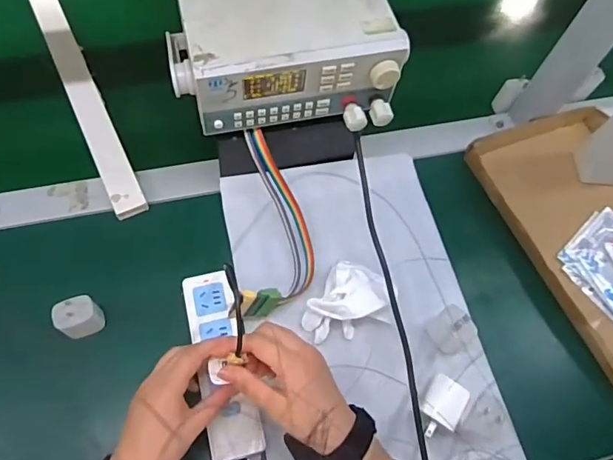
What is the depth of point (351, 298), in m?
0.52
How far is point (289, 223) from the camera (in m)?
0.55
